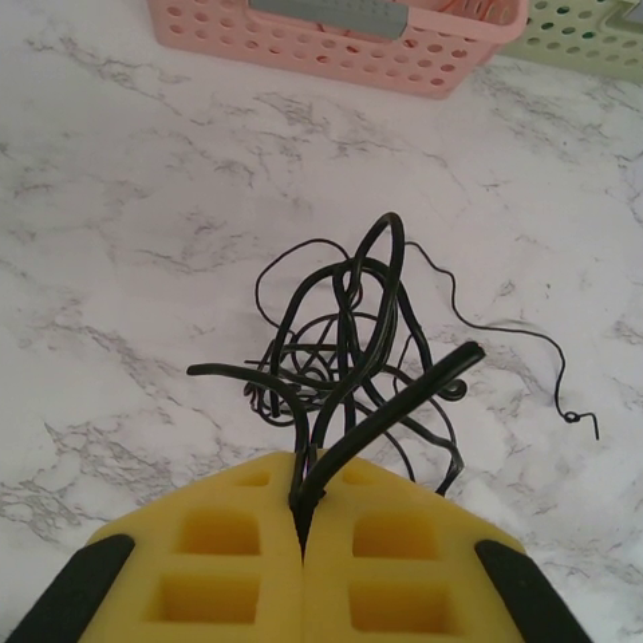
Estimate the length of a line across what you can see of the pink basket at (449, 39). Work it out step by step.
Actual size ≈ 18.9 cm
Edges: (181, 49), (497, 49)
Apparent size = 497 − 181 = 316 px
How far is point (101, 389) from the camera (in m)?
0.290
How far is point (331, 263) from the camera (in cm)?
32.3
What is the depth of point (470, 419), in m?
0.323
